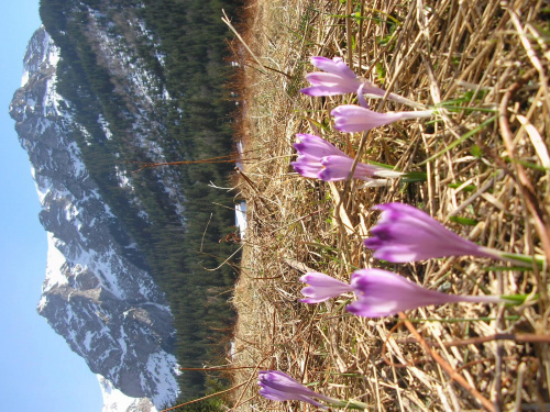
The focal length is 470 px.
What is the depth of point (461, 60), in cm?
33.4
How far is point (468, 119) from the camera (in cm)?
32.0
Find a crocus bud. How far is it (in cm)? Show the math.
Location: (417, 236)
Edge pixels: (371, 229), (497, 253)
Size in the image = √((497 − 371)² + (253 − 229)²) = 128 px
Real size ≈ 7.0 cm
Distance from the camera = focal length × real size ÷ size in the image = 470 × 7.0 ÷ 128 = 25.7 cm
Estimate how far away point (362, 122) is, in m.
0.360
